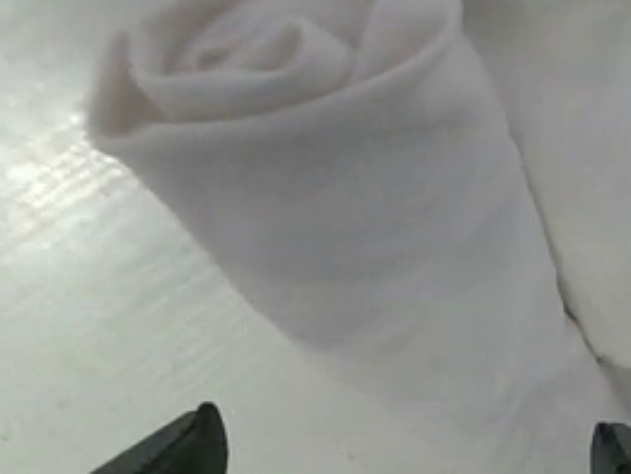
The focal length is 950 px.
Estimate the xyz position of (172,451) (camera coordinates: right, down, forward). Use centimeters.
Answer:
(-1.9, 2.8, 12.6)

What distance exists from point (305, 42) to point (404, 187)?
2.9cm

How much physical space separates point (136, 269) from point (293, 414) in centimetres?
5.5

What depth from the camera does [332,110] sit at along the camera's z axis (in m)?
0.148

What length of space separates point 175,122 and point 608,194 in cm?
8.5

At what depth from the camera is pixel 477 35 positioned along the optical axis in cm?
16.7

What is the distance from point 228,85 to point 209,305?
0.067 m

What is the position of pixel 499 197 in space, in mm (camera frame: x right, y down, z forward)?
(33, -7, 170)

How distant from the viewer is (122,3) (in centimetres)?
16.4

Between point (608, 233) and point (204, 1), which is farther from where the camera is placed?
point (608, 233)

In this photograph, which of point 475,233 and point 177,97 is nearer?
point 177,97

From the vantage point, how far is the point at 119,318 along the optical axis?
203 millimetres

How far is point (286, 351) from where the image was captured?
21.4cm

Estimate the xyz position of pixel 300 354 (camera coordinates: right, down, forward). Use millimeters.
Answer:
(-3, 27, 215)

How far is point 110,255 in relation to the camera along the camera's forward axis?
193mm

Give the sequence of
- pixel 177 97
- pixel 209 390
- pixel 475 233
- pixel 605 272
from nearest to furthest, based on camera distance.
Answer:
pixel 177 97, pixel 475 233, pixel 605 272, pixel 209 390

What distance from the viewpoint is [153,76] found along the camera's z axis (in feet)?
0.509

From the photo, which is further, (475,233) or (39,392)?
(39,392)

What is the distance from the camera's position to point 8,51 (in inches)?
6.57

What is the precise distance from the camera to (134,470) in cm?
11.8

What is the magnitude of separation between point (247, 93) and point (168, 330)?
74 millimetres

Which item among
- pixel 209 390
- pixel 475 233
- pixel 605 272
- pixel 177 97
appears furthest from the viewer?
pixel 209 390

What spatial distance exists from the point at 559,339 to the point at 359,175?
0.073 m
